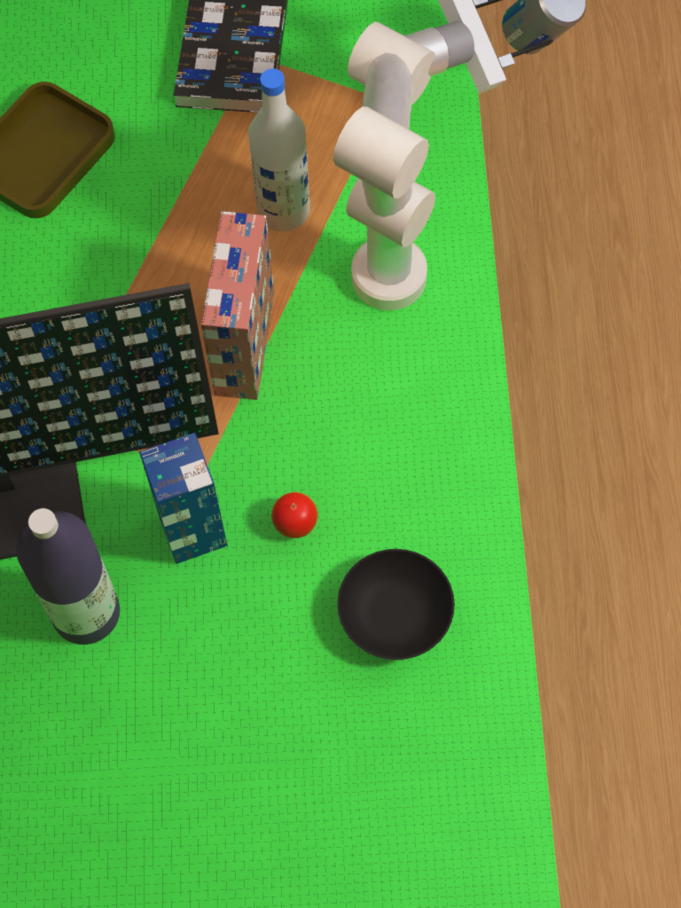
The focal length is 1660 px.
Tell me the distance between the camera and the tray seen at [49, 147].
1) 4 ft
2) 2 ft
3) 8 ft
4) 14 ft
3) 8 ft
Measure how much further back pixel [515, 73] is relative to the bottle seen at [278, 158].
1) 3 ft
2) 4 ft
2) 4 ft
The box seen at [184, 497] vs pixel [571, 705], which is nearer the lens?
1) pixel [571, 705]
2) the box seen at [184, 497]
2) the box seen at [184, 497]
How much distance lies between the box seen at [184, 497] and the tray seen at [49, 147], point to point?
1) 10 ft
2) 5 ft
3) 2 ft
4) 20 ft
3) 2 ft
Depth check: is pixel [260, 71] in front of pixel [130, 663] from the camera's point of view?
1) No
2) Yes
1) No
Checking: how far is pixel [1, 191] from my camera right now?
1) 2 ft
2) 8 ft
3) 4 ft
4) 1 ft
2) 8 ft
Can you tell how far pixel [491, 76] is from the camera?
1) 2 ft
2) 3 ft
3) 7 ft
3) 7 ft
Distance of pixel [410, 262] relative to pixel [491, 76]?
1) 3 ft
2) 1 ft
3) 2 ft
2) 1 ft
